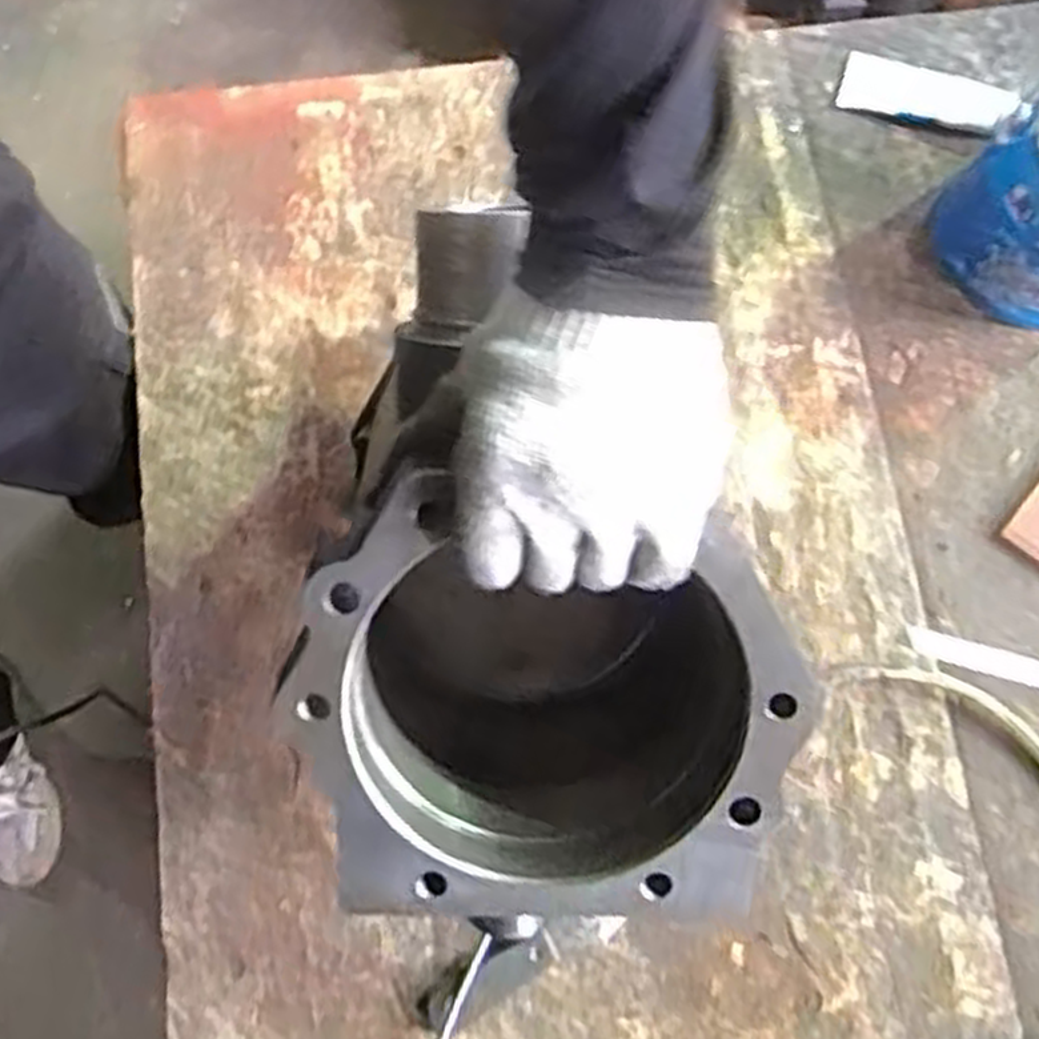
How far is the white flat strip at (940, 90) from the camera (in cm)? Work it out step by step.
Endpoints: (839, 78), (1011, 120)
Real span ≈ 14.9 cm
Span in the image = √((1011 − 839)² + (120 − 78)²) = 177 px
Focal length ≈ 1050 px
Distance = focal length × real span / span in the image = 1050 × 14.9 / 177 = 88.4 cm
